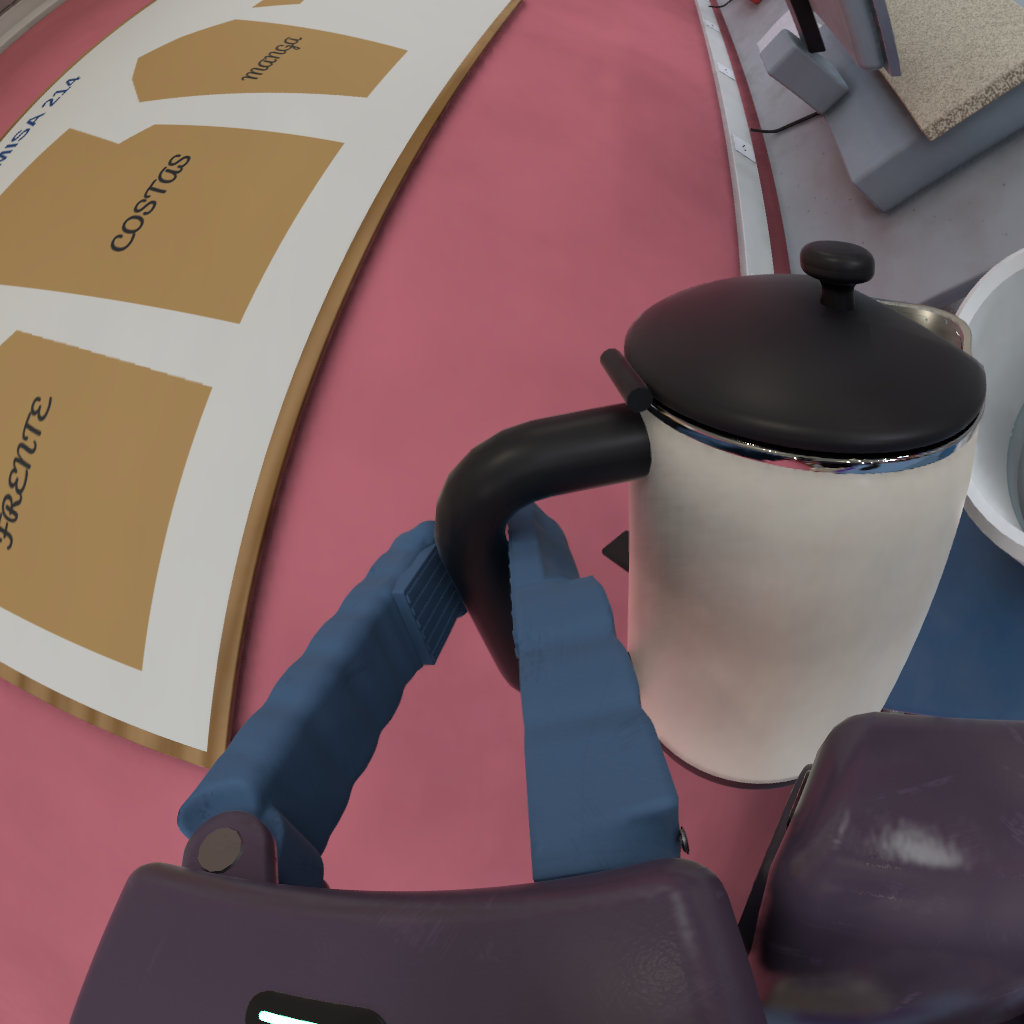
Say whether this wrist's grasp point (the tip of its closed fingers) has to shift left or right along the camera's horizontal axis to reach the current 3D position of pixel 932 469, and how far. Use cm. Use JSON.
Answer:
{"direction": "right", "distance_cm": 9.7}

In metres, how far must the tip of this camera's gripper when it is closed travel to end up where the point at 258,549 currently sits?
0.309

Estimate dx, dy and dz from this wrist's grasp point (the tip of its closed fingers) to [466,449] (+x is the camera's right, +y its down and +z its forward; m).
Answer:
(-0.048, -0.074, 0.290)

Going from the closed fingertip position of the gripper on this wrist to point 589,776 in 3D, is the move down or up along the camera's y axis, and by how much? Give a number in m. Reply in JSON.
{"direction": "down", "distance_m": 0.029}

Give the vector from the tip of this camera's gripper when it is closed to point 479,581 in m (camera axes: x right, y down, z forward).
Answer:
(-0.012, 0.013, -0.036)

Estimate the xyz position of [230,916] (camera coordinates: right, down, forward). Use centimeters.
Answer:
(-3.9, 5.6, 4.0)

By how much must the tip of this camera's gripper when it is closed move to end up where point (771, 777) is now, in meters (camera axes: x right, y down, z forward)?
(0.121, 0.114, -0.017)

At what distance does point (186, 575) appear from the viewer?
1.206 feet

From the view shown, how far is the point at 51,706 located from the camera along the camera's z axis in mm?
308

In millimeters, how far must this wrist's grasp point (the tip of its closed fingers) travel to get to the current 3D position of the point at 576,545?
321

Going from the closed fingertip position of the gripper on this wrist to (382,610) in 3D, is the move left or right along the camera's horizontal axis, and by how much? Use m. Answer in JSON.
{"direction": "left", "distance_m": 0.040}

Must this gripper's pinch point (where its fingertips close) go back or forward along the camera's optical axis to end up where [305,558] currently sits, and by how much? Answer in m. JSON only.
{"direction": "forward", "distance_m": 0.229}

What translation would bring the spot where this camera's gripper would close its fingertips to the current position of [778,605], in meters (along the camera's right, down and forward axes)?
(0.072, 0.015, -0.078)

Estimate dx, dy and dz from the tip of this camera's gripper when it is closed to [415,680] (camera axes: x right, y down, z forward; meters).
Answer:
(-0.095, 0.154, 0.245)

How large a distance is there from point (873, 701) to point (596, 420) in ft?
0.519

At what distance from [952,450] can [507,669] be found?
0.180 m

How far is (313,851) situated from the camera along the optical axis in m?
0.080

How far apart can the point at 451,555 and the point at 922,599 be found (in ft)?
0.508

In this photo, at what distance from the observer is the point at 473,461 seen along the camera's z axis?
137mm

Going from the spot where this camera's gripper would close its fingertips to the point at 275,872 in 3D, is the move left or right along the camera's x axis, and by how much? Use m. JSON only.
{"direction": "left", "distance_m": 0.044}
